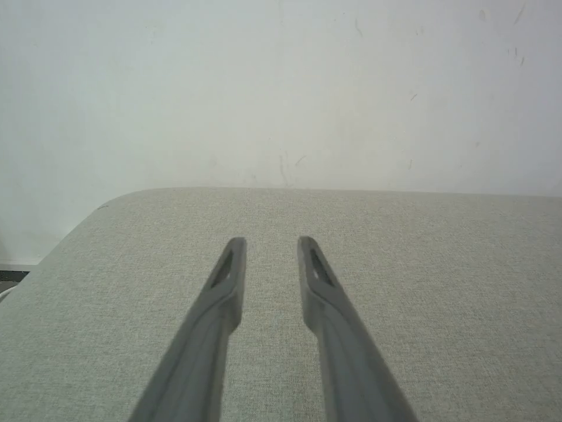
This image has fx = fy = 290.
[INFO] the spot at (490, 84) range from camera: 50.4cm.
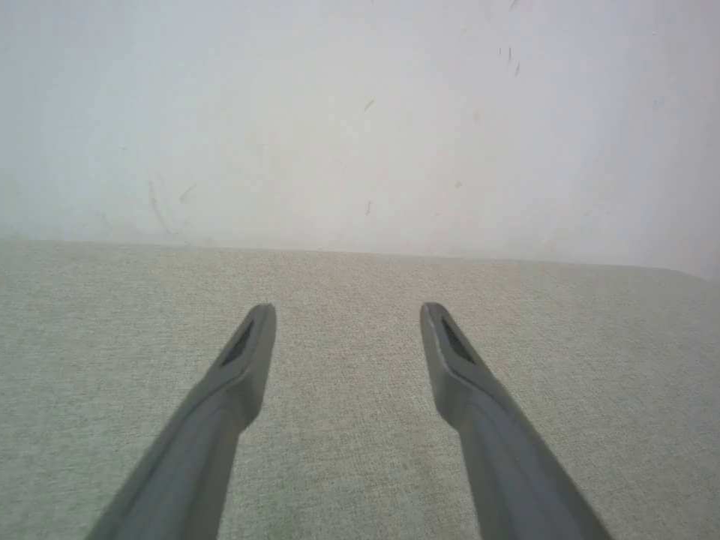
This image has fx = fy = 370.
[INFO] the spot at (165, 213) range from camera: 45.2cm.
